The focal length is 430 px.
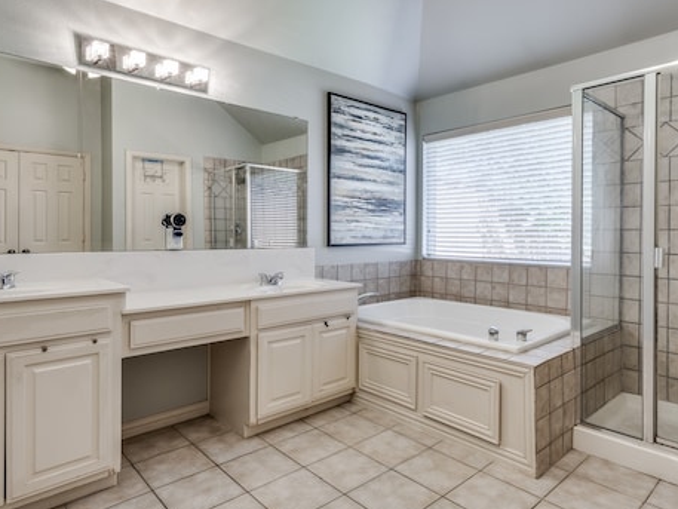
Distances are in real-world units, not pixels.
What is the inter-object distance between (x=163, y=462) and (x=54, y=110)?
182 cm

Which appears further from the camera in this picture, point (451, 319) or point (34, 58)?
point (451, 319)

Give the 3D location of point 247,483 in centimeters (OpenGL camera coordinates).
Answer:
(-41, -103, -202)

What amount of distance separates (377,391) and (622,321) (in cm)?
146

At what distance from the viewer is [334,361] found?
278 centimetres

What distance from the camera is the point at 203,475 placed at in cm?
210

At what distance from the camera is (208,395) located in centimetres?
280

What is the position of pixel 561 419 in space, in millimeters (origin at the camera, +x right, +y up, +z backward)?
(1134, -835, -2181)

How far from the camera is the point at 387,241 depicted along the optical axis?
12.3 ft

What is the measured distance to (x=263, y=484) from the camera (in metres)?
2.01

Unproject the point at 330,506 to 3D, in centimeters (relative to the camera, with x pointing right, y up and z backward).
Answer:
(-3, -104, -183)

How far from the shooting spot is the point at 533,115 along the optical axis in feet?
10.4

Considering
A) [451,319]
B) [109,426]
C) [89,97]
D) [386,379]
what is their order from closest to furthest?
[109,426] → [89,97] → [386,379] → [451,319]

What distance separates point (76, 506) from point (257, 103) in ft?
7.80

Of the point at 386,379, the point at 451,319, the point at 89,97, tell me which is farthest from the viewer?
the point at 451,319

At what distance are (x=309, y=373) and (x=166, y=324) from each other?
0.91 m

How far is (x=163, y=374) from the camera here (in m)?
2.62

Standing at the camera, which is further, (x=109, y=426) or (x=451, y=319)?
(x=451, y=319)

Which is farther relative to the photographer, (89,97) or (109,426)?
(89,97)

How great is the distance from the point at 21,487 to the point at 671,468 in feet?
8.93

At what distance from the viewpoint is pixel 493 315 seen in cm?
334

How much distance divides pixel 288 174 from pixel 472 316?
6.00 ft

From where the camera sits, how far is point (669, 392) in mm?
2181
